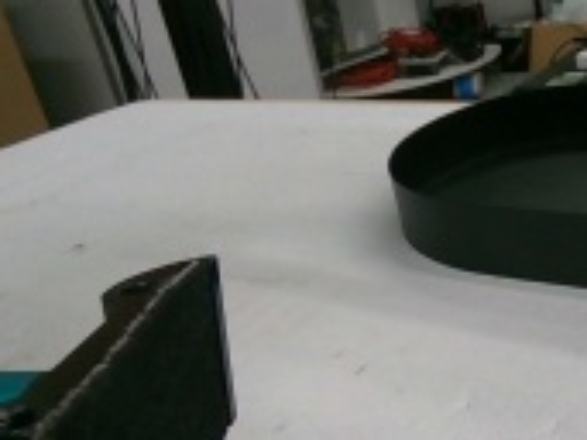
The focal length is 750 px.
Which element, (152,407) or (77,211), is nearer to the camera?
(152,407)

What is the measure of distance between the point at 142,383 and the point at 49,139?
2.128ft

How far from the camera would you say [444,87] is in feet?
9.079

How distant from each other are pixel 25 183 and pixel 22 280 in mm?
195

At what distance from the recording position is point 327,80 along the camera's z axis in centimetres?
283.2

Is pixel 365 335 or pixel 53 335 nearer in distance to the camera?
pixel 365 335

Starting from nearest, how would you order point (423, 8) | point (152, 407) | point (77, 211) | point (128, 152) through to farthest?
point (152, 407)
point (77, 211)
point (128, 152)
point (423, 8)

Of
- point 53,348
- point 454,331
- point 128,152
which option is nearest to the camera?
point 454,331

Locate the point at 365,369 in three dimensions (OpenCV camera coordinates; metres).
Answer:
(0.024, 0.049, 0.242)

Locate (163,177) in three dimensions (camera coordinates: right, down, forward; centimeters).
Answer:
(-8.0, -2.7, 51.5)

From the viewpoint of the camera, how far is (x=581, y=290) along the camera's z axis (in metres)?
0.249

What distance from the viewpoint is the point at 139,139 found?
630 millimetres

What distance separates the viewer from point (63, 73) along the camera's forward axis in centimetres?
272.4

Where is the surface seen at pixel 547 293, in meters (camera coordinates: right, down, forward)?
(0.090, 0.026, 0.254)

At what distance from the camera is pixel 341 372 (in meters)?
0.245

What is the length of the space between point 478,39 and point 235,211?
9.071ft

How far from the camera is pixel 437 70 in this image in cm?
283.6

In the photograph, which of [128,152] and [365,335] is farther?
[128,152]

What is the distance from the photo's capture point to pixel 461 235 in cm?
27.8

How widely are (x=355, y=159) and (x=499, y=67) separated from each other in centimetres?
267.3

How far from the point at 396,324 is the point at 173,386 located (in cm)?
17.9

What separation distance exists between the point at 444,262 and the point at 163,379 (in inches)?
8.55

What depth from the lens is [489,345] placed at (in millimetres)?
234
